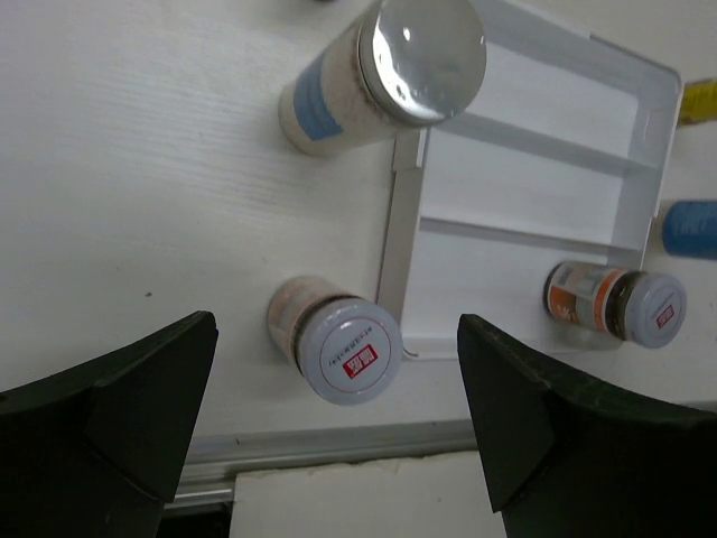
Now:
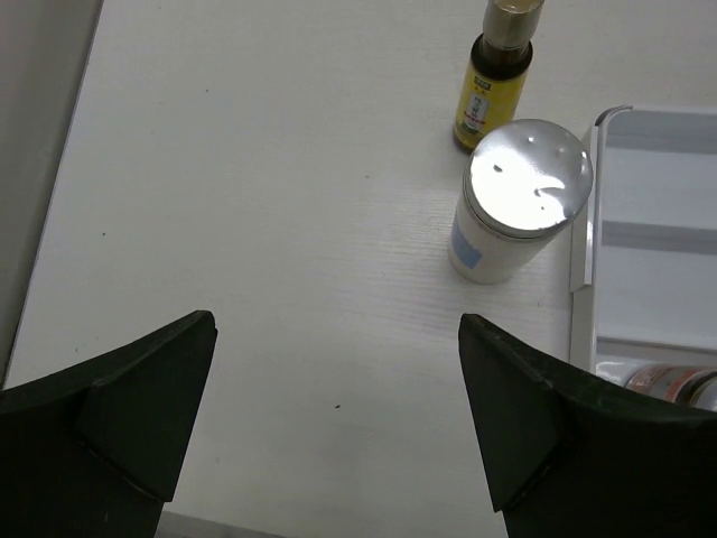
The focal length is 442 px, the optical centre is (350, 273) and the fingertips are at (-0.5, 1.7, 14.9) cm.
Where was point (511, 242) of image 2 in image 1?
[390, 125]
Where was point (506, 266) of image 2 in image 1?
[360, 144]
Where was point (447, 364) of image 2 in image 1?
[277, 244]
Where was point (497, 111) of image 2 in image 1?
out of view
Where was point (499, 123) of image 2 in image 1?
out of view
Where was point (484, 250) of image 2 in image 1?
[350, 126]
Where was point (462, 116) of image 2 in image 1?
out of view
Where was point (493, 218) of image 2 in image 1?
[390, 97]
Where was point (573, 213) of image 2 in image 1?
[459, 107]
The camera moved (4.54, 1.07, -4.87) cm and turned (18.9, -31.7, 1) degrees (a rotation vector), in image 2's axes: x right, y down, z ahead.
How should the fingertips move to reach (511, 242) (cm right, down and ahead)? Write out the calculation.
Match in image 1: (390, 125)
Lens distortion: small
With the camera's turn undone = (390, 125) rotated by (-18.9, 31.7, -1) degrees = (669, 261)
Parallax in x = 669 - 511 = 158 px
Pixels from centre = 669 - 350 = 319 px
Depth = (focal length * move right - pixels from centre * move ahead) / parallax = (442 * 4.54 - 319 * (-4.87)) / 158 = (2006.68 - (-1553.53)) / 158 = 3560.21 / 158 = 22.5 cm
Right of the camera = (x - centre x) * depth / focal length = (511 - 350) * 22.5 / 442 = 8.2 cm
Down from the camera = (y - centre y) * depth / focal length = (242 - 273) * 22.5 / 442 = -1.6 cm
Offset = (right, down, depth) - fingertips = (8.2, -1.6, 22.5) - (-0.5, 1.7, 14.9) = (8.7, -3.3, 7.6) cm
If I closed now, would that point be between the fingertips? no
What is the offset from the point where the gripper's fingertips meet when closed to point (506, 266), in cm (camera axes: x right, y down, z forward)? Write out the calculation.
Match in image 1: (360, 144)
Lens distortion: small
With the camera's turn undone = (360, 144) rotated by (-18.9, 31.7, -1) degrees = (631, 285)
Parallax in x = 631 - 506 = 125 px
Pixels from centre = 631 - 350 = 281 px
Depth = (focal length * move right - pixels from centre * move ahead) / parallax = (442 * 4.54 - 281 * (-4.87)) / 125 = (2006.68 - (-1368.47)) / 125 = 3375.15 / 125 = 27.0 cm
Right of the camera = (x - centre x) * depth / focal length = (506 - 350) * 27.0 / 442 = 9.5 cm
Down from the camera = (y - centre y) * depth / focal length = (266 - 273) * 27.0 / 442 = -0.4 cm
Offset = (right, down, depth) - fingertips = (9.5, -0.4, 27.0) - (-0.5, 1.7, 14.9) = (10.0, -2.1, 12.1) cm
If I closed now, would that point be between the fingertips? no
